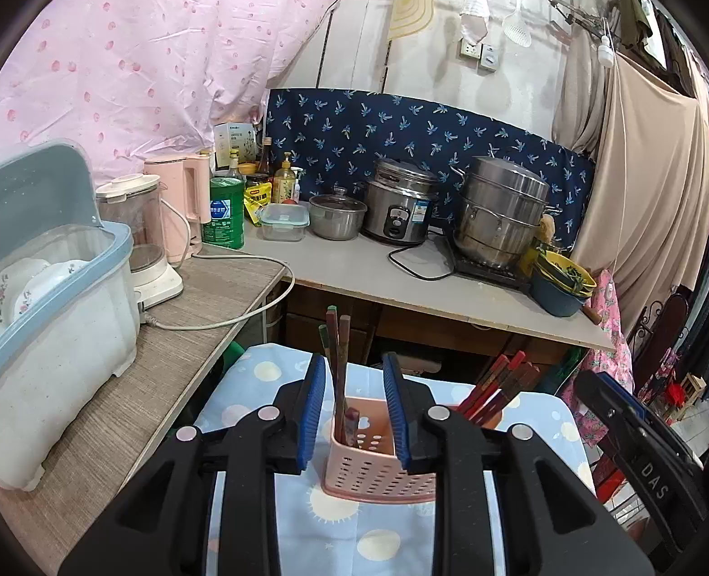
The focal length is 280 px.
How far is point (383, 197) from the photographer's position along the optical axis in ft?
2.745

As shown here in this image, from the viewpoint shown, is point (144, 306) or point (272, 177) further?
point (272, 177)

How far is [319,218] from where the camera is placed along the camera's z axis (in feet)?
2.766

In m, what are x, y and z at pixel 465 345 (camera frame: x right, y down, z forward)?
(0.338, 0.175, 0.792)

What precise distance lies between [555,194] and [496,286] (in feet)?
1.836

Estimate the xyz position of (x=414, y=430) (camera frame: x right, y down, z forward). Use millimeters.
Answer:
(18, 43, 76)

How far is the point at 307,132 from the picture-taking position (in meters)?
1.021

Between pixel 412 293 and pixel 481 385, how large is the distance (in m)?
0.428

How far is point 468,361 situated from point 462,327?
13.78 inches

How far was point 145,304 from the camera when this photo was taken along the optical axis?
392 millimetres

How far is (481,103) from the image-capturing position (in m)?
0.910

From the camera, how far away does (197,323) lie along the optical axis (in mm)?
413

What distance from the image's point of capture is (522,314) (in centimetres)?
68.5

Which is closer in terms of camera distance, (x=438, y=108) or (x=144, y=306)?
(x=144, y=306)

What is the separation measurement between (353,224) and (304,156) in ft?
1.584

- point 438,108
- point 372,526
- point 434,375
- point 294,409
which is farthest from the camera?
point 434,375

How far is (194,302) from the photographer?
45.6 cm

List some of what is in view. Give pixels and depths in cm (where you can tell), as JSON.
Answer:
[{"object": "blue-lidded dish box", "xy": [59, 310]}, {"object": "pink perforated utensil basket", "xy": [371, 465], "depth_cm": 22.3}, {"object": "wooden counter", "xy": [172, 356], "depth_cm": 34.2}, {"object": "grey counter", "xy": [376, 274], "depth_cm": 72.5}, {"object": "blue dotted tablecloth", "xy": [262, 374], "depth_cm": 43.3}]
